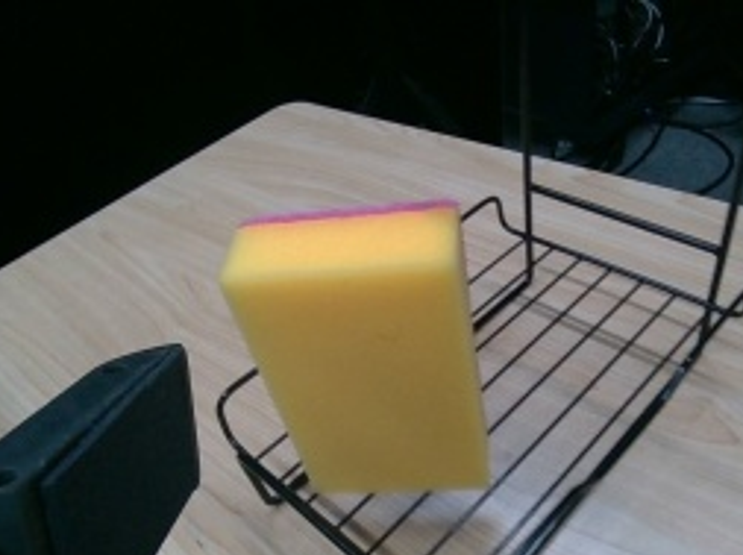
[request] distance camera the rack
Answer in mm. Use a full sentence.
[reply] The rack appears at a camera distance of 341 millimeters.
[request] Tell me the width of the yellow sponge in the real world. Answer in mm. Use a full sentence.
[reply] Side to side, the width of the yellow sponge is about 67 millimeters.
[request] the depth at the yellow sponge? Answer in mm. Use a full sentence.
[reply] The camera is separated from the yellow sponge by 176 millimeters.
[request] If you measured straight from the rack at column 597, row 333 to the yellow sponge at column 342, row 280 with a ruler, what would you get? Answer in mm. Use a full sentence.
[reply] In the real scene, the rack at column 597, row 333 and the yellow sponge at column 342, row 280 are separated by 202 millimeters, point to point.
